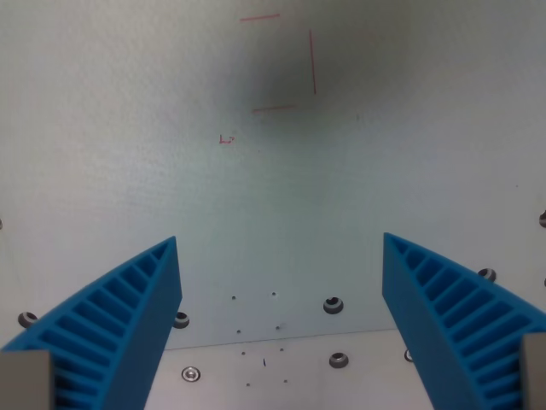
distance camera to pixel (x=6, y=226)	43.5 cm
the metal plate at pixel (x=256, y=376) camera range	50.6 cm
estimated depth of the pale sheet at pixel (x=281, y=196)	42.9 cm
pixel (x=117, y=96) z distance from camera	39.1 cm
pixel (x=94, y=207) distance from lens	43.0 cm
camera-to-pixel (x=154, y=114) distance	39.7 cm
